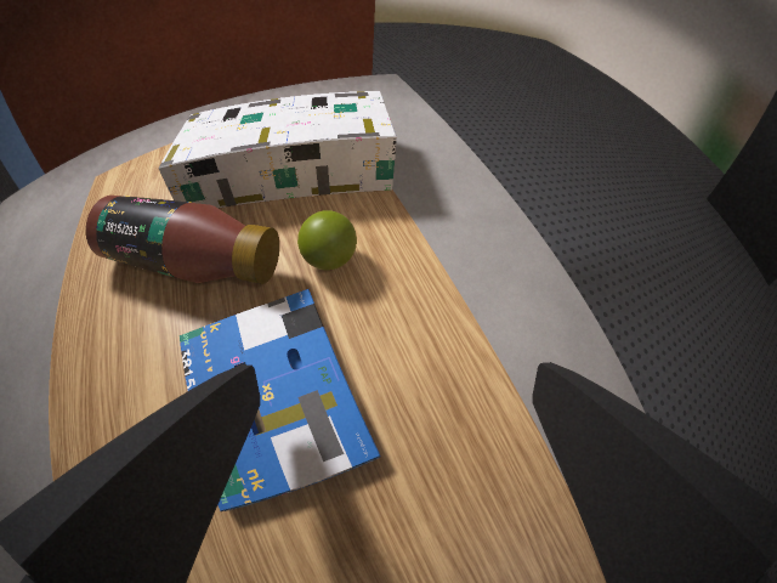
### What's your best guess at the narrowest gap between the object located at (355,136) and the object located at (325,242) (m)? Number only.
0.042

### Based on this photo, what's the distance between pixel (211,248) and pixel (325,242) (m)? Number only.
0.059

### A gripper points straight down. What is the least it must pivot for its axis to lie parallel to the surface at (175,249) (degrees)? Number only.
40

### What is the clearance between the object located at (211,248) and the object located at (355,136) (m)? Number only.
0.015

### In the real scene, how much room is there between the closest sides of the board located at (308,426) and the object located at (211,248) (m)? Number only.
0.010

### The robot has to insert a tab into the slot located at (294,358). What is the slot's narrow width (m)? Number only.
0.006

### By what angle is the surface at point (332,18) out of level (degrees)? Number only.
90

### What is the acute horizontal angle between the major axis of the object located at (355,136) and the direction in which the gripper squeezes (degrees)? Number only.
9

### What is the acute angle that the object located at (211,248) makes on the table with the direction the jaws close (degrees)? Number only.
11

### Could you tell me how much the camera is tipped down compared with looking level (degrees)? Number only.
57

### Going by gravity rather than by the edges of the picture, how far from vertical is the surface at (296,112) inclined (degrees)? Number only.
90

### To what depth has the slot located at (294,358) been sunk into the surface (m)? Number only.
0.006

